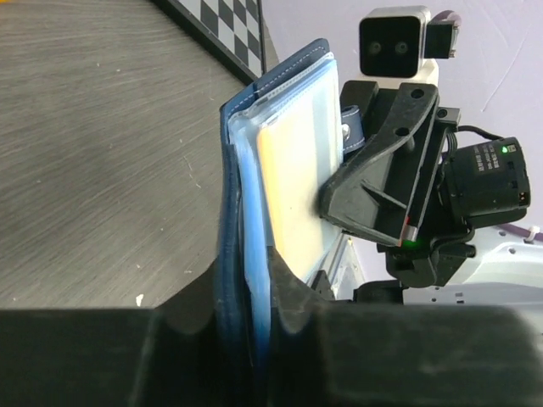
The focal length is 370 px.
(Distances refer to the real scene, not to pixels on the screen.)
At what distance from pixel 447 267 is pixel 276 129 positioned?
0.882ft

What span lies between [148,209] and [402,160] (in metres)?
0.216

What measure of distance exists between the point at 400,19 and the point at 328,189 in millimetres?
147

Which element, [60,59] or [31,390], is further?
[60,59]

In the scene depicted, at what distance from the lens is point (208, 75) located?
45.6cm

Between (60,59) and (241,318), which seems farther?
(60,59)

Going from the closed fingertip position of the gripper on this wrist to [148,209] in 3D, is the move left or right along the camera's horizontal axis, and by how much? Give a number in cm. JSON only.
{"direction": "left", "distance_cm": 10.1}

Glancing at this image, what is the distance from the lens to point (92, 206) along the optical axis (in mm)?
274

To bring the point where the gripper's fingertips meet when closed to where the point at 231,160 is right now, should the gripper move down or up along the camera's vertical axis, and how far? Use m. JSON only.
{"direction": "up", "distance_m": 0.032}

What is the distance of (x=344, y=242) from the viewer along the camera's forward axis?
31.42 inches

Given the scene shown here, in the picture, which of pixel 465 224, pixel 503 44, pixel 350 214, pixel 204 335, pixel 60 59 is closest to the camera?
pixel 204 335

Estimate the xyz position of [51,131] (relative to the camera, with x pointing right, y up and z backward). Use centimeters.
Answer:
(-15.9, 5.2, -25.6)

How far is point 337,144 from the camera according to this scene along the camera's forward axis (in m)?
0.176

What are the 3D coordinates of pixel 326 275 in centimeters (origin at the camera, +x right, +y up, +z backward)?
(9.6, -12.8, -65.3)

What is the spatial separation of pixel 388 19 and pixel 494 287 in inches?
13.35

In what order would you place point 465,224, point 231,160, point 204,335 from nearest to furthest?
point 204,335 < point 231,160 < point 465,224

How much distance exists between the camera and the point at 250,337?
0.081 m

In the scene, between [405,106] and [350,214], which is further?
[405,106]

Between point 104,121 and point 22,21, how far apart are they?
0.287 feet

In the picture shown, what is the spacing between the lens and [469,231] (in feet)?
1.015

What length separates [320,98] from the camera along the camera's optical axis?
0.498 feet

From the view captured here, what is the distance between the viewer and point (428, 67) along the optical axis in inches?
10.10

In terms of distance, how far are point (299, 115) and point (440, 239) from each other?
0.232 metres

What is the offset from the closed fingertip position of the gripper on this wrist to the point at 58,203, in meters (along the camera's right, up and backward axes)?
(-0.140, 0.018, -0.101)

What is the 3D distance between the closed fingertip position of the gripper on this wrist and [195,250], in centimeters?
23.2

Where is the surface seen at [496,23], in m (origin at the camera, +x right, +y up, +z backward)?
(0.353, 0.283, -0.586)

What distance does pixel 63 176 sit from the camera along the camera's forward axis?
0.257 metres
